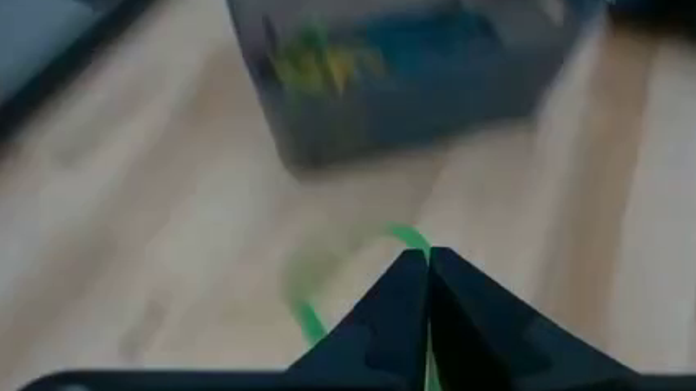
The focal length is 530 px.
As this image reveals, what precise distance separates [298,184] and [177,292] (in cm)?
8.7

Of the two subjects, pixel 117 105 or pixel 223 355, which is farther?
pixel 117 105

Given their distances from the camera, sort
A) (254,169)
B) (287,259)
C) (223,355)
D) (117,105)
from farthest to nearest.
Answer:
(117,105), (254,169), (287,259), (223,355)

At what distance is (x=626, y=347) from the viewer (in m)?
0.25

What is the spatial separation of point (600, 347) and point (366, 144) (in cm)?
16.7

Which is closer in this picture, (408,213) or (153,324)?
(153,324)

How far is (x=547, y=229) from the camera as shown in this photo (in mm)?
290

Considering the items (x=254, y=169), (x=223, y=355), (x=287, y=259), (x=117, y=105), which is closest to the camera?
(x=223, y=355)

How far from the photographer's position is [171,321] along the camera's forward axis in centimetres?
26.9

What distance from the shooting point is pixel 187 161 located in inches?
12.62

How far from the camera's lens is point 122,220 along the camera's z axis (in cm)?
30.1

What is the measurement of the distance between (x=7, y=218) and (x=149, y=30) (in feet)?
0.52

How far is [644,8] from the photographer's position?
1.237 feet

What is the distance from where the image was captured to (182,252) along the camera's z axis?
28.9 centimetres

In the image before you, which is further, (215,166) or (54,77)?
(54,77)

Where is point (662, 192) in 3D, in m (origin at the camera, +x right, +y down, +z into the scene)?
(0.186, -0.002, 0.301)

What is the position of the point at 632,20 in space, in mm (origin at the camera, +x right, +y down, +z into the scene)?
(214, -131, 379)

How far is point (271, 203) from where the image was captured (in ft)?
1.00

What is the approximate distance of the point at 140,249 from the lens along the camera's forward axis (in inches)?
11.44

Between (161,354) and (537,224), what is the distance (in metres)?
0.21

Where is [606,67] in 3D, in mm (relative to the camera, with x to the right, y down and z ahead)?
(180, -89, 353)

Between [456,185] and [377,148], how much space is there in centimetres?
5.3

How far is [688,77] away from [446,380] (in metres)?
0.36
